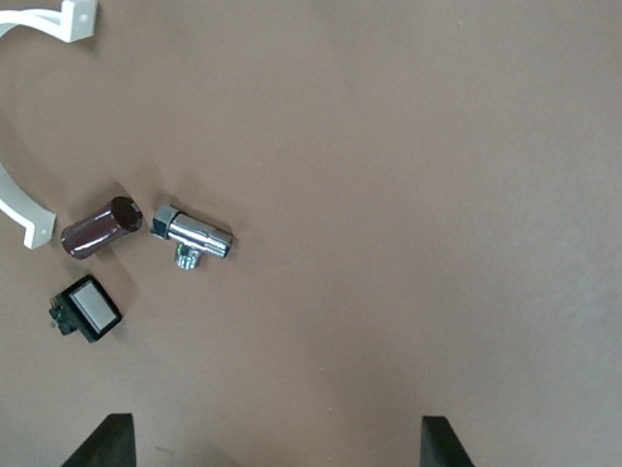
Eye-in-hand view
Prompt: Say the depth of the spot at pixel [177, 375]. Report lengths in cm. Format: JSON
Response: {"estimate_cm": 44.0}

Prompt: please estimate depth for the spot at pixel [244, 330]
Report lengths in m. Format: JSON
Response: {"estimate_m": 0.400}

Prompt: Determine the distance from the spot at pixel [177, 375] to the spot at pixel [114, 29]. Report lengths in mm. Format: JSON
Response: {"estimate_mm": 288}

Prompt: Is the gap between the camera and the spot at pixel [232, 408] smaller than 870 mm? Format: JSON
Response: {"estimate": true}

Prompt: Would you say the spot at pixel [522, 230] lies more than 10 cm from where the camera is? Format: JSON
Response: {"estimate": true}

